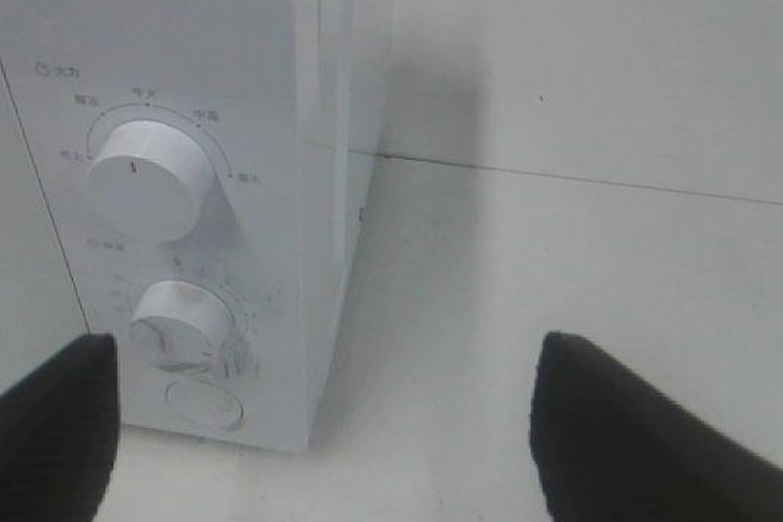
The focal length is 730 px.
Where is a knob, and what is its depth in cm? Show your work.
Position in the image: (150, 176)
Edge pixels: (100, 151), (200, 209)
Span in the image = √((200 − 100)² + (209 − 151)²) = 116 px
True span ≈ 3.4 cm
Depth = focal length × true span ÷ span in the image = 730 × 3.4 ÷ 116 = 21.4 cm
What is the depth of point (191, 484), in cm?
35.1
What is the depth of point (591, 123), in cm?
56.9
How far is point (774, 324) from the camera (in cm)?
42.7
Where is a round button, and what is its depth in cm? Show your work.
Position in the image: (200, 401)
Edge pixels: (168, 388), (240, 419)
Span in the image = √((240 − 168)² + (419 − 388)²) = 78 px
True span ≈ 3.6 cm
Depth = focal length × true span ÷ span in the image = 730 × 3.6 ÷ 78 = 33.7 cm
